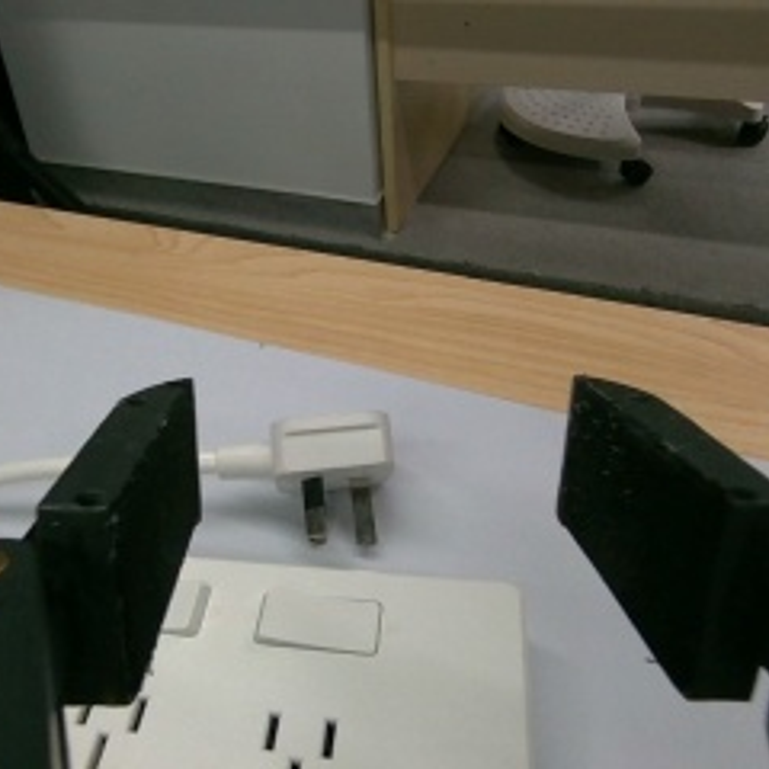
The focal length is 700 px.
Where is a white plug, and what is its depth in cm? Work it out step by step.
Position in the image: (331, 453)
Edges: (219, 477), (389, 477)
Span in the image = 389 - 219 = 170 px
Real span ≈ 5.1 cm
Depth = focal length × real span / span in the image = 700 × 5.1 / 170 = 21.0 cm
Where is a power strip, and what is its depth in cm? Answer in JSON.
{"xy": [331, 668], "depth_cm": 15.8}
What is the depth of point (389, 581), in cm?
17.3
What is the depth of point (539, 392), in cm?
28.1
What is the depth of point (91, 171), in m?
1.663
